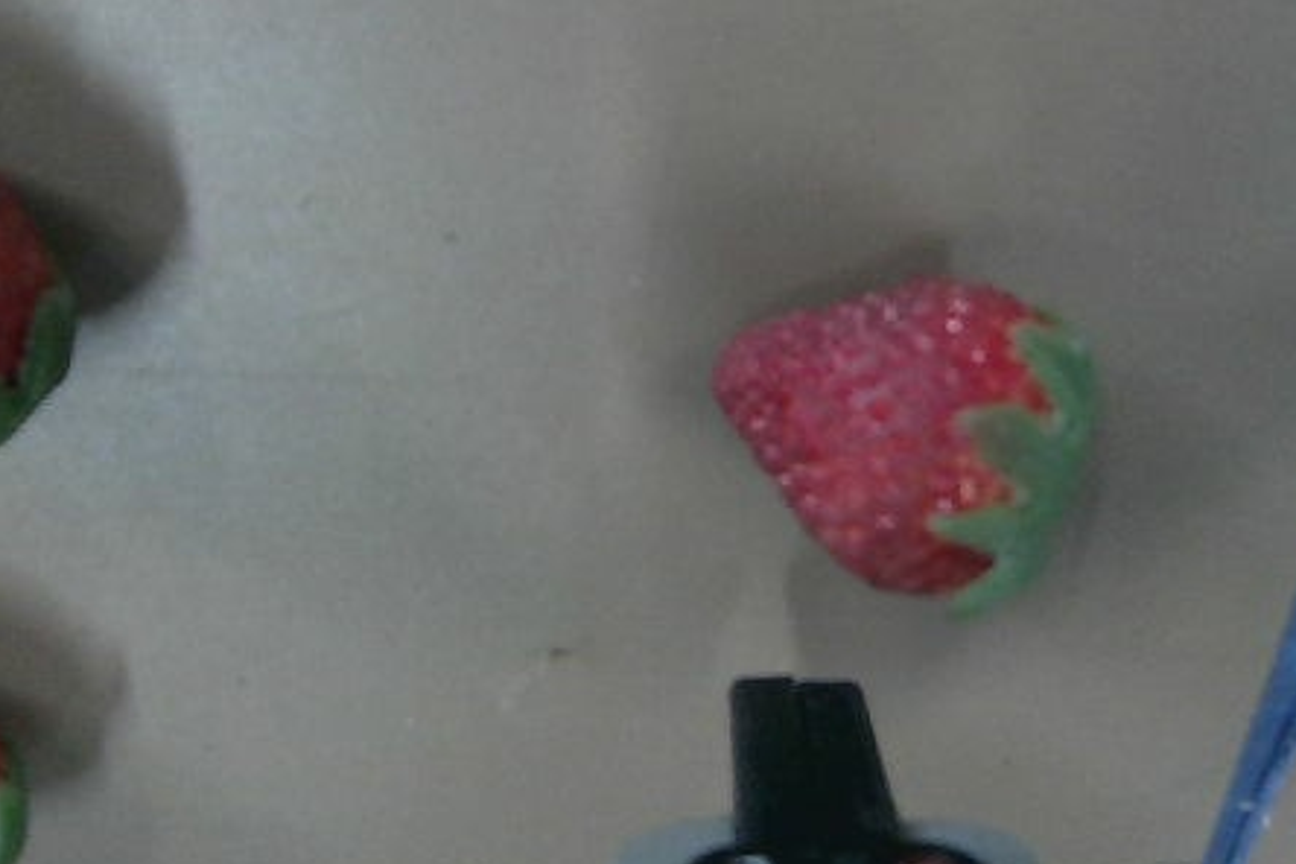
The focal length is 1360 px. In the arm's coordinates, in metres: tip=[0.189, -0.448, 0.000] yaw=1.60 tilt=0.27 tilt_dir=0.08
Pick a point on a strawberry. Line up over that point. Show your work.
Strawberry: pixel (912, 413)
Going straight down, the gripper lands at: (790, 721)
Offset right in the image ≈ 0.011 m
Offset up in the image ≈ 0.053 m
Image right, in the arm's axes = (cos(yaw), sin(yaw)) = (cos(1.60), sin(1.60)) = (-0.029, 1.000)
Image up, in the arm's axes = (-sin(yaw), cos(yaw)) = (-1.000, -0.029)
Move = offset right · image right + offset up · image up = 0.011 · (-0.029, 1.000) + 0.053 · (-1.000, -0.029) = (-0.053, 0.009) m
Goal = tip + move = (0.189, -0.448) + (-0.053, 0.009) = (0.136, -0.439) m
Distance to move = √((-0.053)² + 0.009²) = 0.054 m
Lined up already (within 0.02 m)? 0.054 ≥ 0.02, so no
